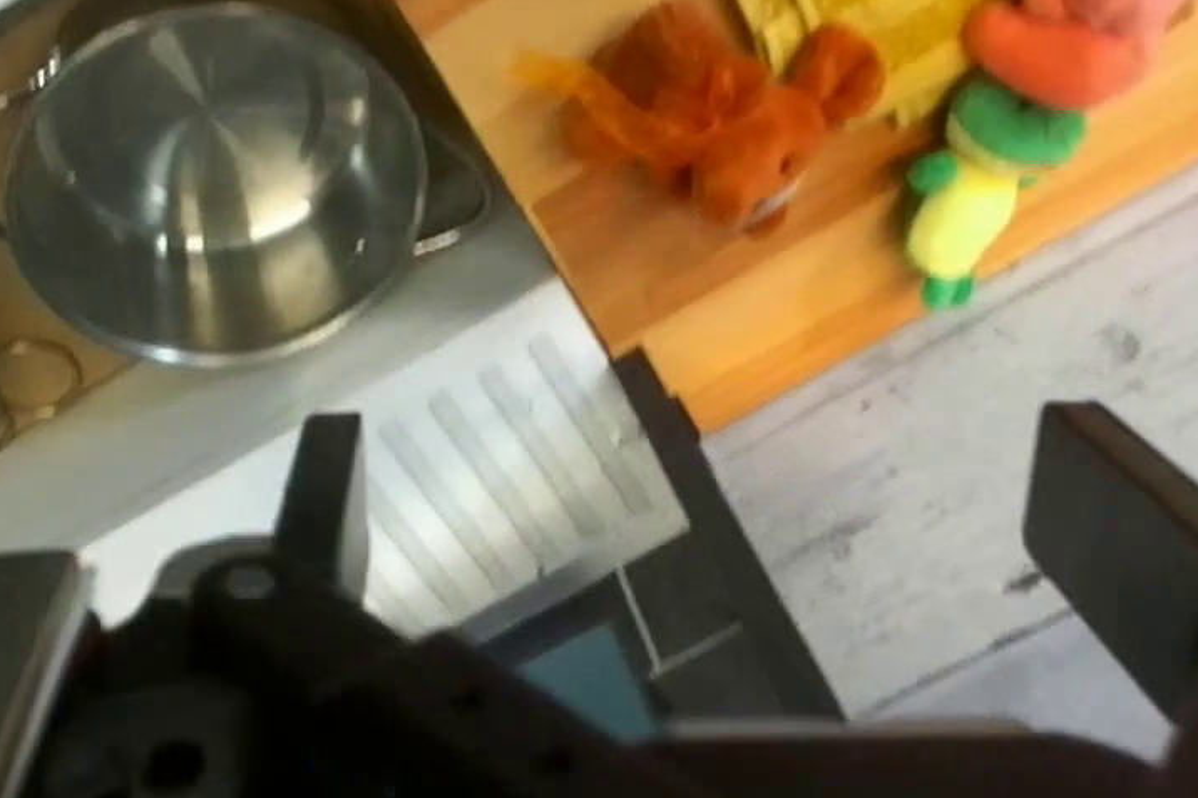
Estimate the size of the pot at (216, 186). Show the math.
Actual size: about 12.7 cm
Edges: (63, 29), (334, 332)
Apparent size = sqrt((334 - 63)^2 + (332 - 29)^2) = 407 px
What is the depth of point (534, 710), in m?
0.088
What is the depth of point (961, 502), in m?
0.342
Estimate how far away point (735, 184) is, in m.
0.316
